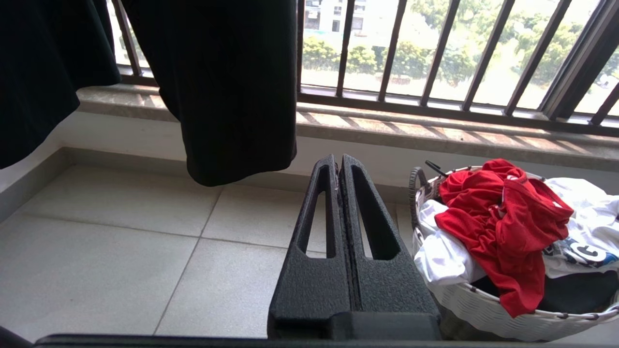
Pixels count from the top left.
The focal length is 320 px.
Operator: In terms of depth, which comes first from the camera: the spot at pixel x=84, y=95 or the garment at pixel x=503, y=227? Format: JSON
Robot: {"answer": "garment at pixel x=503, y=227"}
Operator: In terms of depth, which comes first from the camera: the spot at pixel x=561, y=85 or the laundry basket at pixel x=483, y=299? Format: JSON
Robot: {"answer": "laundry basket at pixel x=483, y=299"}
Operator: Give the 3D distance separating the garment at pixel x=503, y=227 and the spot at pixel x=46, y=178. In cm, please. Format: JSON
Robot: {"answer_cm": 130.3}
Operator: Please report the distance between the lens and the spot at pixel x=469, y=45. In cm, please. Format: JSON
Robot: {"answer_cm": 85.1}
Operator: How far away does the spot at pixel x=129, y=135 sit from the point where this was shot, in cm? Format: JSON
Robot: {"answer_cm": 102.1}
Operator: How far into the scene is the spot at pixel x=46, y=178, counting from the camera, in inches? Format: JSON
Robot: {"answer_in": 41.0}
